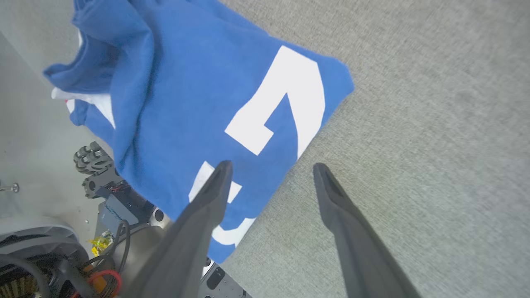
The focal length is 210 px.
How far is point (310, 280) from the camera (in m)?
0.154
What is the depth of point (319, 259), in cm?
14.9
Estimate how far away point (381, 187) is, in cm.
12.8
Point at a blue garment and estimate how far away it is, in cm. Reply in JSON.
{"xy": [181, 60], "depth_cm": 14.3}
